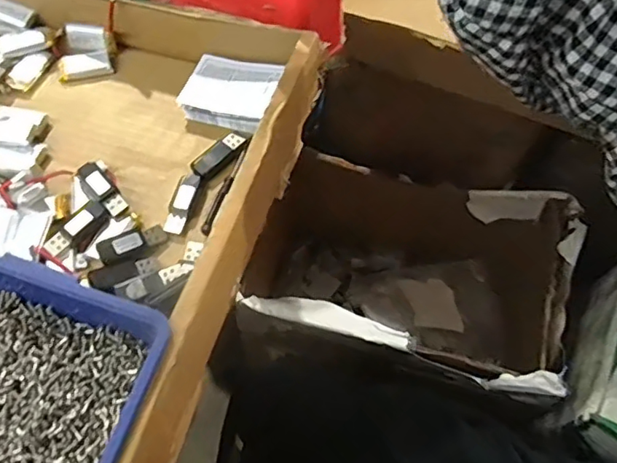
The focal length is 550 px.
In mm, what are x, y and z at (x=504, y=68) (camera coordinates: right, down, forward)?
(101, -85, 302)

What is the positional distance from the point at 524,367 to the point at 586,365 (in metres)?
0.09

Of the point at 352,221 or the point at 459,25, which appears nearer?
the point at 459,25

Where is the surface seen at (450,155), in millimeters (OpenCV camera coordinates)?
(213, -116, 869)

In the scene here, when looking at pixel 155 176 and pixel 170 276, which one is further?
pixel 155 176

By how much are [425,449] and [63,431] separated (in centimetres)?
33.1

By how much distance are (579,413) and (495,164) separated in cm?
35.4

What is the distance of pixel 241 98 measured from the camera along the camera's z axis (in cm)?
39.6

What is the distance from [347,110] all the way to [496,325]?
399mm

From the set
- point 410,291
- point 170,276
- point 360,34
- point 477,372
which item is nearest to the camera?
point 170,276

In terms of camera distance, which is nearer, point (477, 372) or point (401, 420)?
point (401, 420)

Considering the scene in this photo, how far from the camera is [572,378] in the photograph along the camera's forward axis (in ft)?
2.78

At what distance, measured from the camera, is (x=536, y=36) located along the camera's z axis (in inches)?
11.87

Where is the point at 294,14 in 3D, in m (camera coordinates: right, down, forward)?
(-0.011, -0.152, 0.389)

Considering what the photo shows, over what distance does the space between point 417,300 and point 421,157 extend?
24.0cm

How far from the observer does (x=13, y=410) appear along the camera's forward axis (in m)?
0.28

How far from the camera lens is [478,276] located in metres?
0.85

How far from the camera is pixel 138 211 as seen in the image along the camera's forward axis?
37.2 centimetres

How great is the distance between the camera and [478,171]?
86.9 cm

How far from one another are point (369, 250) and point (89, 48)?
72.0 centimetres

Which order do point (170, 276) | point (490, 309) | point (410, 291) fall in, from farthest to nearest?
point (410, 291) > point (490, 309) > point (170, 276)

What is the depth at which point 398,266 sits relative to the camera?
104.5cm

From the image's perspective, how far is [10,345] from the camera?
0.29m
